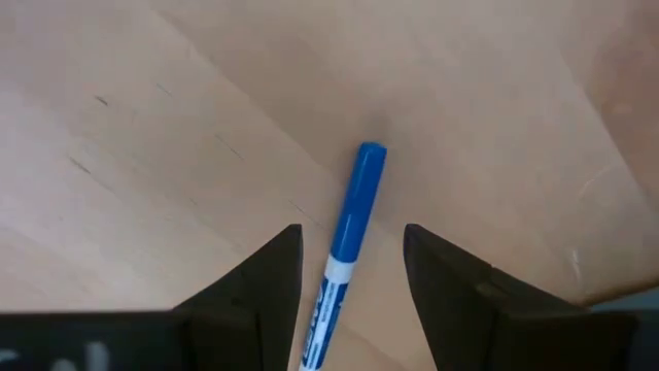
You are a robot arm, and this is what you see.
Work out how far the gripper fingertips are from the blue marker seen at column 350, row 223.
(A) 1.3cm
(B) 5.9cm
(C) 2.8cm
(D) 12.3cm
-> (A)
